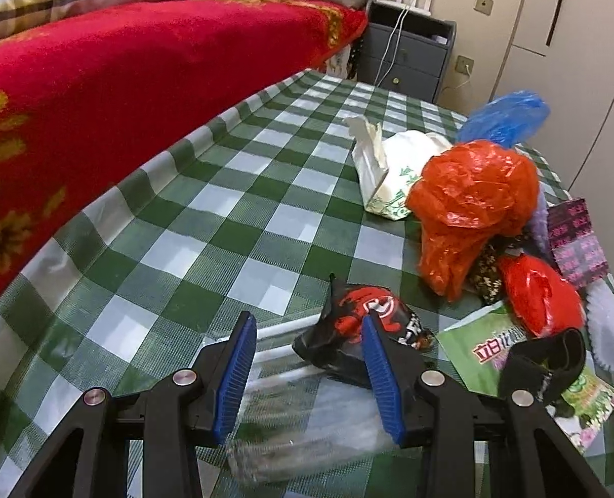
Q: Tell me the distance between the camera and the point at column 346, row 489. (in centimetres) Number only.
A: 10.1
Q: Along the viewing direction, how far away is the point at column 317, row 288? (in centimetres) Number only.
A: 17.5
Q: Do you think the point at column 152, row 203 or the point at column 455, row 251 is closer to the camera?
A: point at column 455, row 251
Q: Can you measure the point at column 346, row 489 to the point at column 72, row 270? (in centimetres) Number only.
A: 18.2
